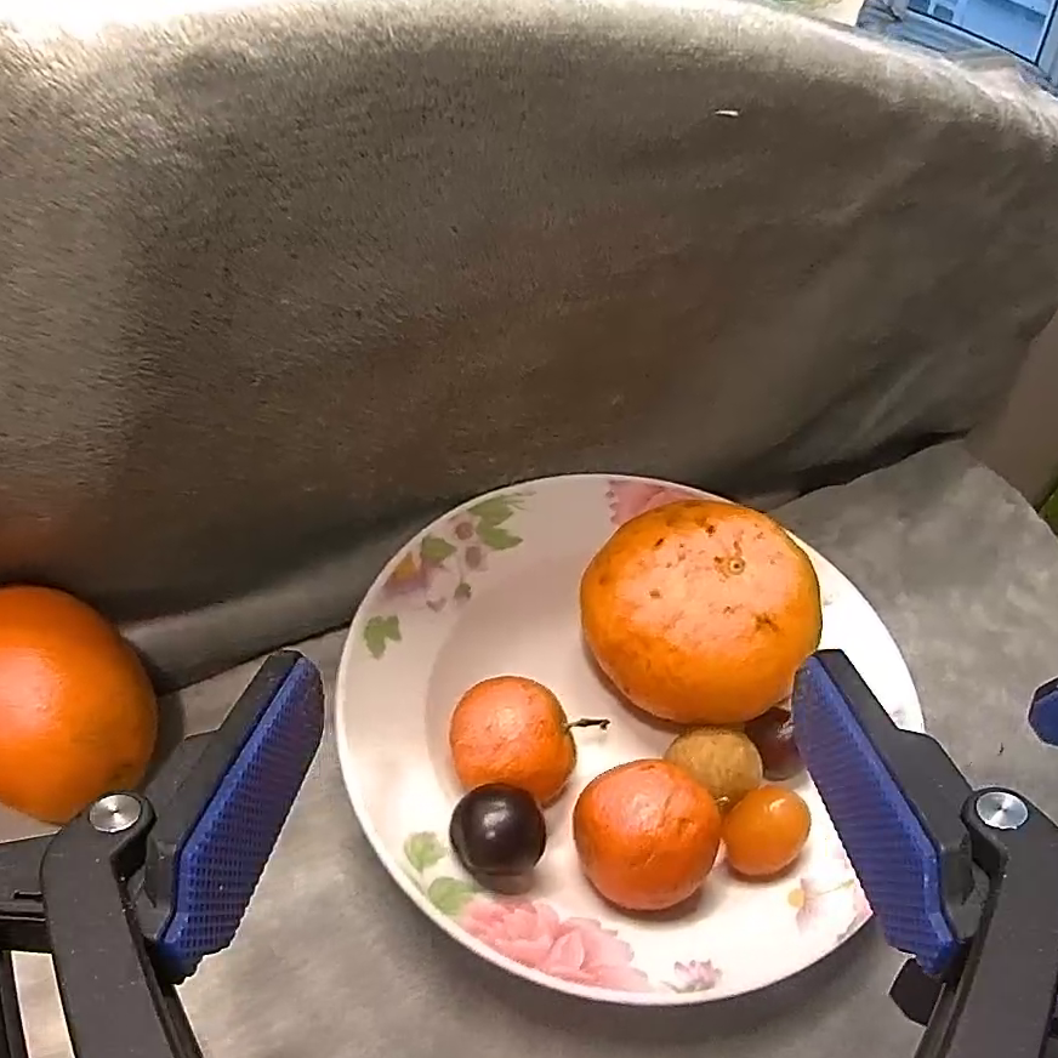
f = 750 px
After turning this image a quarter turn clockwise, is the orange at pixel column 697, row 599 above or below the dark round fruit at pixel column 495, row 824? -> below
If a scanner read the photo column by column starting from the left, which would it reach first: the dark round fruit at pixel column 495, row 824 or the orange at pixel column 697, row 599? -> the dark round fruit
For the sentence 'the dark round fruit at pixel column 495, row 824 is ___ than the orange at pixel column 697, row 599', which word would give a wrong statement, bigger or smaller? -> bigger
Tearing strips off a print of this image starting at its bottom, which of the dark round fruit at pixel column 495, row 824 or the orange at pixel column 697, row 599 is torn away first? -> the dark round fruit
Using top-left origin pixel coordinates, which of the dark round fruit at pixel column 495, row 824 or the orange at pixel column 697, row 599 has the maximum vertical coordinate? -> the dark round fruit
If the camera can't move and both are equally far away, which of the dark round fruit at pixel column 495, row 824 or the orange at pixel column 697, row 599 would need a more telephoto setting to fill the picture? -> the dark round fruit
